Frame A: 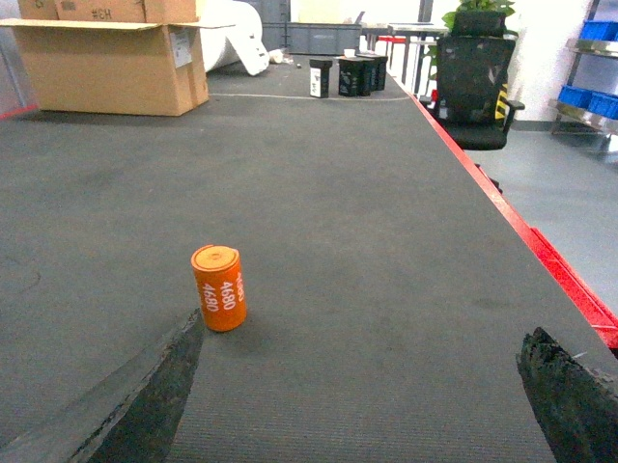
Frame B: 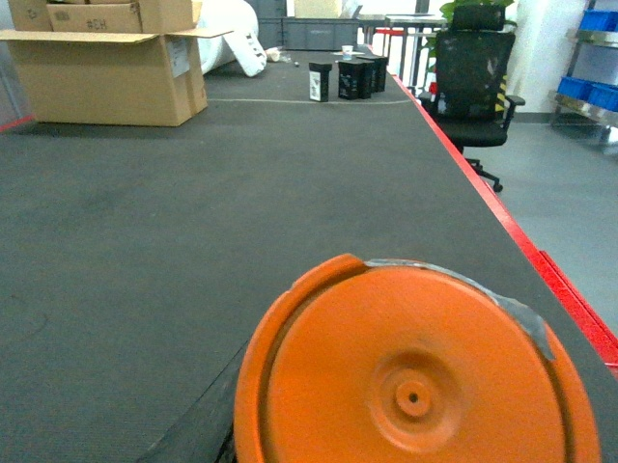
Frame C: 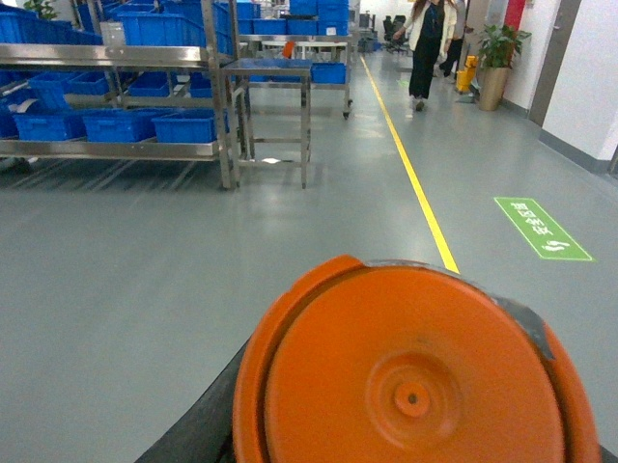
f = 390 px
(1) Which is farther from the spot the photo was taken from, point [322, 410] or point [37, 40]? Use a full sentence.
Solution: Comparing point [322, 410] with point [37, 40], the object at greater depth is point [37, 40].
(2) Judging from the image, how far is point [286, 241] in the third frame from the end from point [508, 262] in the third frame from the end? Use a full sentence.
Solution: The distance from point [286, 241] in the third frame from the end to point [508, 262] in the third frame from the end is 12 in.
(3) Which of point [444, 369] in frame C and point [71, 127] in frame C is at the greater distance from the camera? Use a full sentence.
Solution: Between point [71, 127] in frame C and point [444, 369] in frame C, the one that lies farther from the camera is point [71, 127] in frame C.
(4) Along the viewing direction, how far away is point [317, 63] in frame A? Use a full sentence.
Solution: Looking through the camera, point [317, 63] in frame A is about 56 in away.
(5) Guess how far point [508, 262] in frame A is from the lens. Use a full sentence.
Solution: The camera depth at point [508, 262] in frame A is 21 in.
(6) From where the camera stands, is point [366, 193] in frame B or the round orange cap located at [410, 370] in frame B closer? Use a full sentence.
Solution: When point [366, 193] in frame B and the round orange cap located at [410, 370] in frame B are compared by distance to the camera, the closer is the round orange cap located at [410, 370] in frame B.
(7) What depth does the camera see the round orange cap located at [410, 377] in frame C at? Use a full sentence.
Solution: The camera depth at the round orange cap located at [410, 377] in frame C is 3 in.
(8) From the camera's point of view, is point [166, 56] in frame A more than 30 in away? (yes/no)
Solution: yes
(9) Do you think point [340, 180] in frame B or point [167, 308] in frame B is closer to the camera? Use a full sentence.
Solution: Of point [340, 180] in frame B and point [167, 308] in frame B, the shallower in depth is point [167, 308] in frame B.
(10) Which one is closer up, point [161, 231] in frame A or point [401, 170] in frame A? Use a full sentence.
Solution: The nearer to the camera, of point [161, 231] in frame A and point [401, 170] in frame A, is point [161, 231] in frame A.
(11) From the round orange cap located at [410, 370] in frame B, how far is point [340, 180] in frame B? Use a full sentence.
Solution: The round orange cap located at [410, 370] in frame B and point [340, 180] in frame B sit about 31 in from each other.
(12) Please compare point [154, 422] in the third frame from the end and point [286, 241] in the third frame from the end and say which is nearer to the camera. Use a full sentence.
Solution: Depth-wise, of point [154, 422] in the third frame from the end and point [286, 241] in the third frame from the end, the nearer is point [154, 422] in the third frame from the end.
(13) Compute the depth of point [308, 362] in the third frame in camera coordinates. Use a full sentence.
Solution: The distance between the lens and point [308, 362] in the third frame is 3 in.
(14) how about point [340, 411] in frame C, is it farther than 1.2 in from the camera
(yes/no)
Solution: yes
